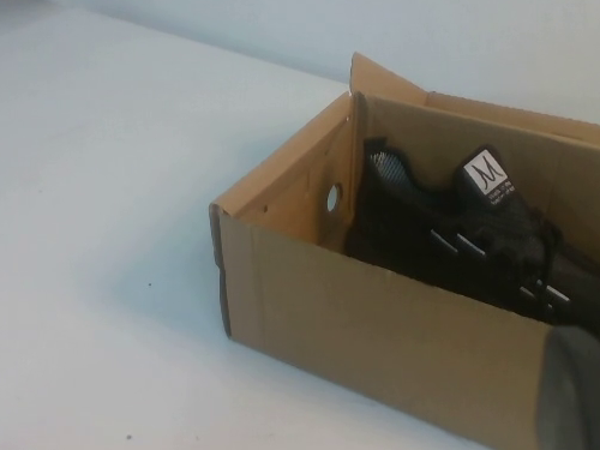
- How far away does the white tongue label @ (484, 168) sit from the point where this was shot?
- about 0.55 metres
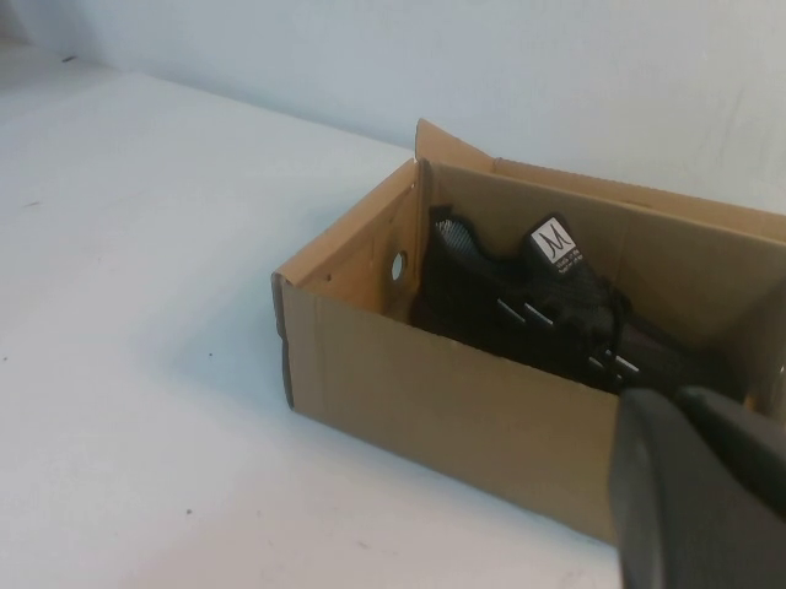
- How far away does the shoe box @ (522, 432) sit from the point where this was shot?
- about 0.45 metres
